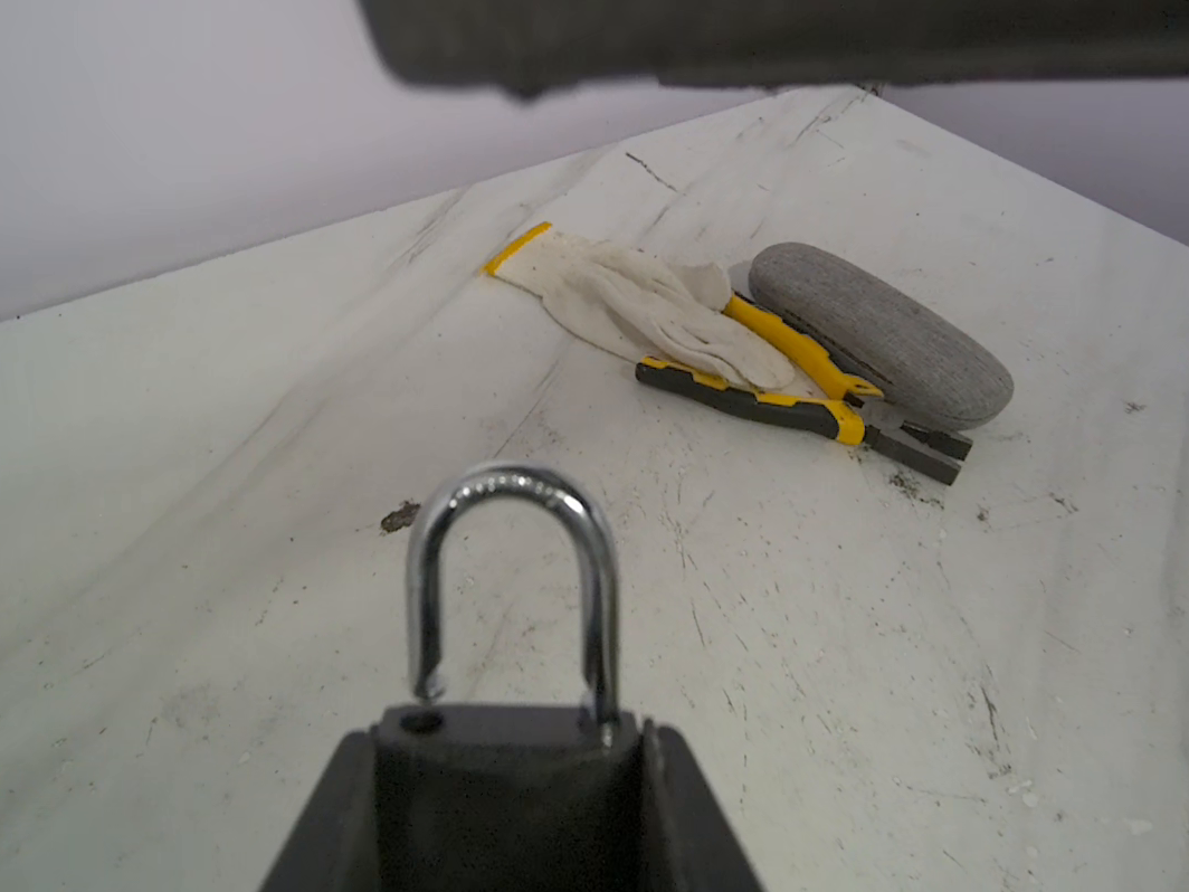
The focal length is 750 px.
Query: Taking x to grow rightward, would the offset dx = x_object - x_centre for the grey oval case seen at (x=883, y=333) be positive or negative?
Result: positive
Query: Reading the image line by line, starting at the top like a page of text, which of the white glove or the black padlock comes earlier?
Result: the white glove
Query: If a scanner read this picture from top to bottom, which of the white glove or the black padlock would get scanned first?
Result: the white glove
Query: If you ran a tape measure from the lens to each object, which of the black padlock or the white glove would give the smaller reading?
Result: the black padlock
